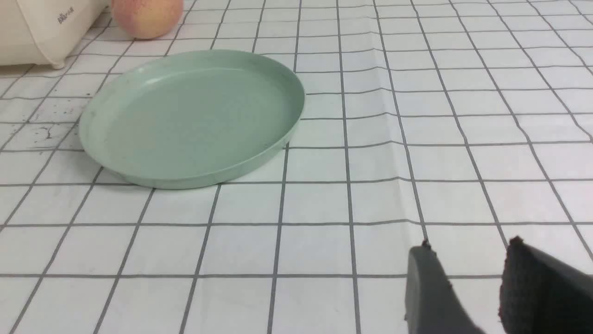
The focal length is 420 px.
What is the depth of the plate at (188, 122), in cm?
34.0
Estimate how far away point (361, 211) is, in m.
0.289
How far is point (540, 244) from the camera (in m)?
0.262
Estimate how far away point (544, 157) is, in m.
0.318
